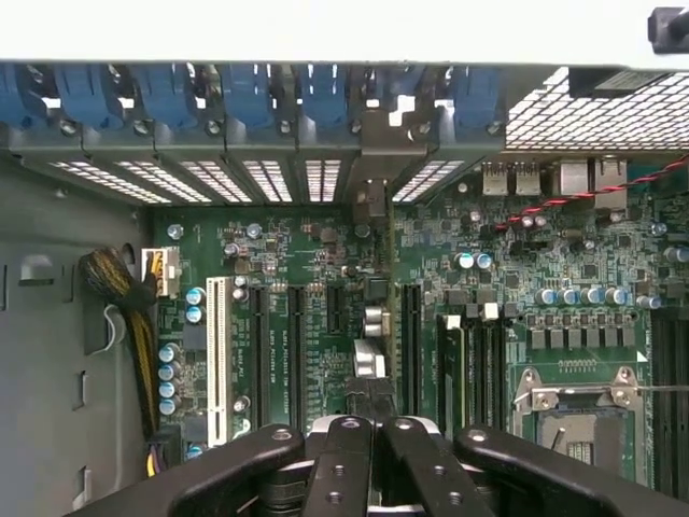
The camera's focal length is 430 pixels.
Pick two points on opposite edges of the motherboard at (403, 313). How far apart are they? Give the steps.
Real size ≈ 27.6 cm
Edge pixels: (164, 299), (656, 329)
Apparent size = √((656 − 164)² + (329 − 299)²) = 493 px
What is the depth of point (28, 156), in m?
0.12
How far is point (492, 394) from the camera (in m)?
0.23
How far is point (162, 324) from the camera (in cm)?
22.6
